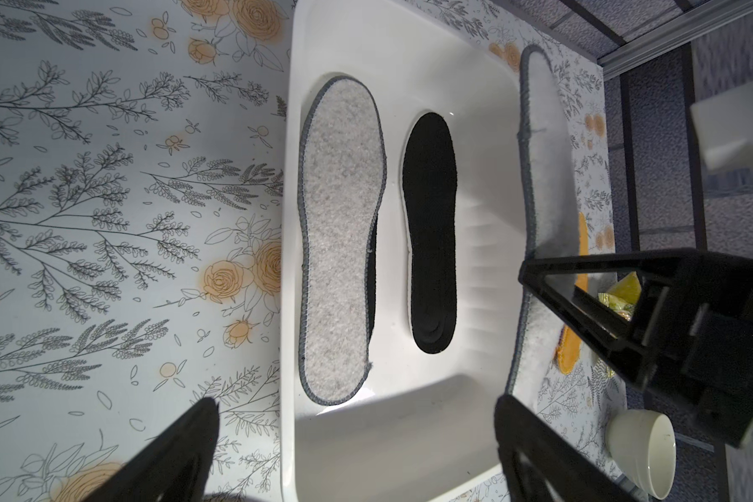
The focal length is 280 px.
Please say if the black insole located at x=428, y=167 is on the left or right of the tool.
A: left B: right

B: right

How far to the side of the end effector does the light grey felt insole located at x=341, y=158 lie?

9 mm to the left

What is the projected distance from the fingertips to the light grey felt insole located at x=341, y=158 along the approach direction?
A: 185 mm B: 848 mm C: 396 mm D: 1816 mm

A: 185 mm

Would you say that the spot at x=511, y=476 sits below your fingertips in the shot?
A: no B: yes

B: yes

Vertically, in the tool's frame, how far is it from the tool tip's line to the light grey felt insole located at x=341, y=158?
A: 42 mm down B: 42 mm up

B: 42 mm up

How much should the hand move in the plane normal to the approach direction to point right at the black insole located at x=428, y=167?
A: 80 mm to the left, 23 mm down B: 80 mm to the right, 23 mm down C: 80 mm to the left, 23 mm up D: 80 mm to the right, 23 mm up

D: 80 mm to the right, 23 mm up

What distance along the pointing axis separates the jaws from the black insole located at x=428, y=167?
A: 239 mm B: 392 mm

A: 239 mm

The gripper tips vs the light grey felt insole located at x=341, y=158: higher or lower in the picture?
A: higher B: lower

B: lower

